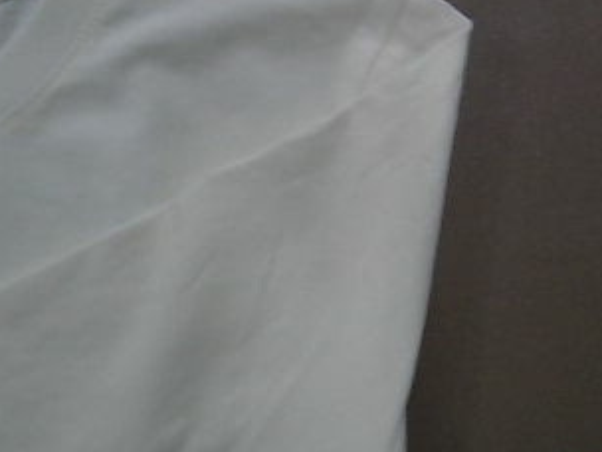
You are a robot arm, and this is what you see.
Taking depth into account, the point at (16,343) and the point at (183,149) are 9cm apart.
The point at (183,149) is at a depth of 33cm.
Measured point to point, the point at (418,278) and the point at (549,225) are 5cm apart.
